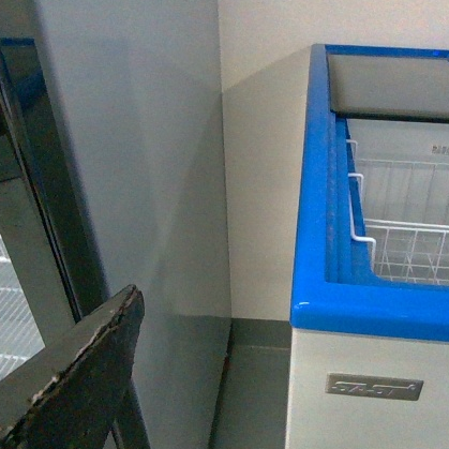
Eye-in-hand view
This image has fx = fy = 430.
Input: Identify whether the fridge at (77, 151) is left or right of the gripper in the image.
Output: left
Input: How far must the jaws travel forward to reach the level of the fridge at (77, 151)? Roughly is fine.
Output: 19 centimeters
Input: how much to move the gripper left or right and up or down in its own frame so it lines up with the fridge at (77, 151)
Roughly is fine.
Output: 14 centimeters left, then 4 centimeters down
